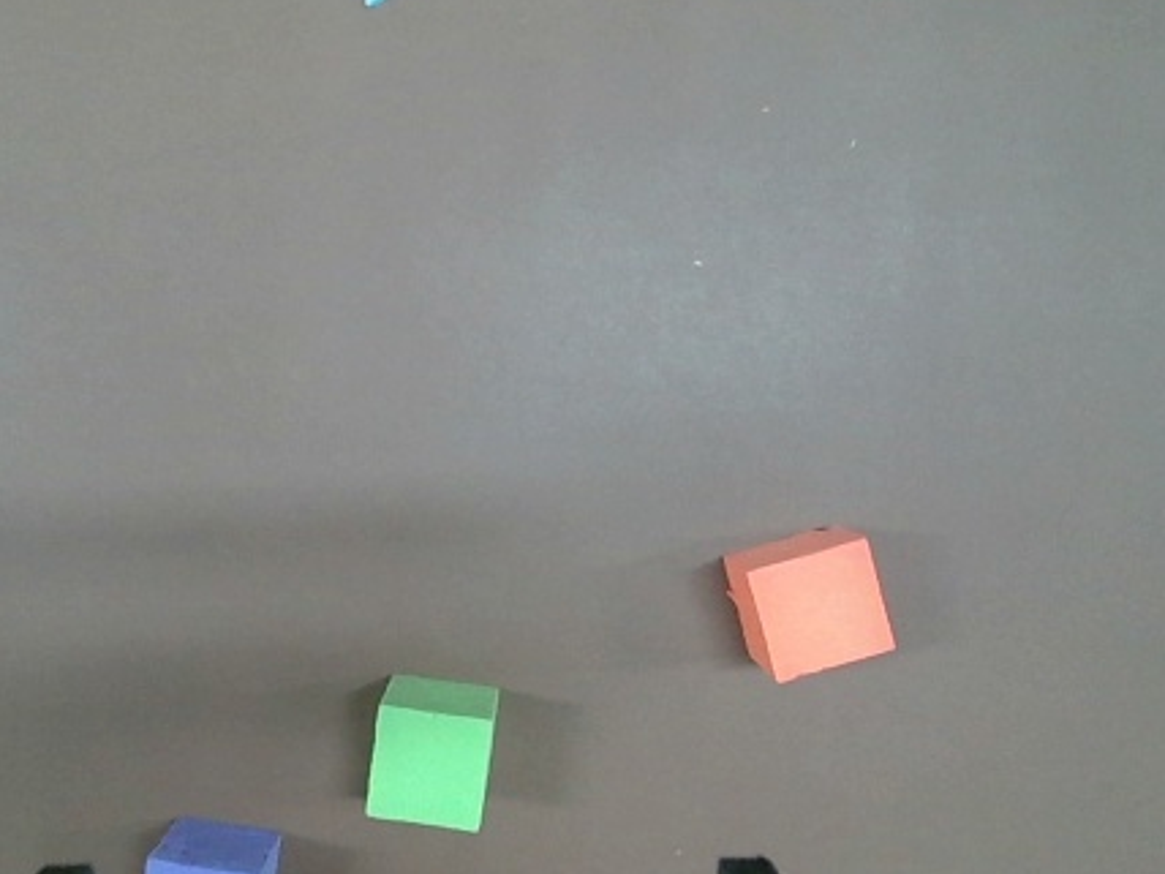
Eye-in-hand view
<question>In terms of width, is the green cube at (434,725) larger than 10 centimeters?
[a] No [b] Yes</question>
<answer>[a] No</answer>
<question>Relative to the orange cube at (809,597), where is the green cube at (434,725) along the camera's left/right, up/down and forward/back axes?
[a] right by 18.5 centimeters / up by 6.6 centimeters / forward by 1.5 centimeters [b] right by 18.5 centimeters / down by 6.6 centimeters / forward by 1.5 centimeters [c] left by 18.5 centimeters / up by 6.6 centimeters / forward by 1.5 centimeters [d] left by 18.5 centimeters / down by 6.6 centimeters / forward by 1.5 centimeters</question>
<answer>[d] left by 18.5 centimeters / down by 6.6 centimeters / forward by 1.5 centimeters</answer>
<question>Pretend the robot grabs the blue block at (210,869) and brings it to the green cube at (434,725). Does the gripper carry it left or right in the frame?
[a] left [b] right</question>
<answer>[b] right</answer>
